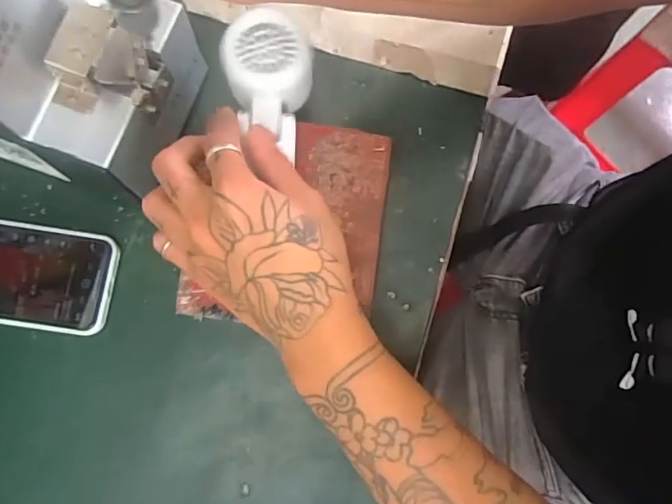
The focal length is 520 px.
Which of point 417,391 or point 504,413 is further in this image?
point 504,413

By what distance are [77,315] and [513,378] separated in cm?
38.3

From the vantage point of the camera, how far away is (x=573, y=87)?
93.7 cm

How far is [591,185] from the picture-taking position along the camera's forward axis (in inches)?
21.15

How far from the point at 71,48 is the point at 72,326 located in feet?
0.612

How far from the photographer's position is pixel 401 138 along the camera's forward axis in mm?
414

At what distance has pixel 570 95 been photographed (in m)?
0.945

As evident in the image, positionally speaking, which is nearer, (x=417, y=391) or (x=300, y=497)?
(x=417, y=391)

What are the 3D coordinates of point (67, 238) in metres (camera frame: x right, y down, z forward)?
(-0.197, -0.009, 0.388)

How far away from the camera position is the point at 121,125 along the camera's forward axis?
0.334m

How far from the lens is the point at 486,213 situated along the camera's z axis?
0.566m

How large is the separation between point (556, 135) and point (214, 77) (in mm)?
363

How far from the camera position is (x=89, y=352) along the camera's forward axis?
0.381m

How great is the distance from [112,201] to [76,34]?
127mm

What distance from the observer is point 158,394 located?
1.232ft

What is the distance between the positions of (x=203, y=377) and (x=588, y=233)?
0.336 m

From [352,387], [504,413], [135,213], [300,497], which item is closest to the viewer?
[352,387]

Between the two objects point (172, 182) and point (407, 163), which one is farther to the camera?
point (407, 163)

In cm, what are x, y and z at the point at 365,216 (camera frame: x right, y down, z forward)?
(2.0, -2.4, 35.7)

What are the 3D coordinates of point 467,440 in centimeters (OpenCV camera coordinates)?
(7.4, 10.6, 28.3)

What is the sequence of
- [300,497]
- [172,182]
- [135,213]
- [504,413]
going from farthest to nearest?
[504,413], [135,213], [300,497], [172,182]

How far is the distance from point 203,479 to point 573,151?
0.479m

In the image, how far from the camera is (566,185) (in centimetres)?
54.2
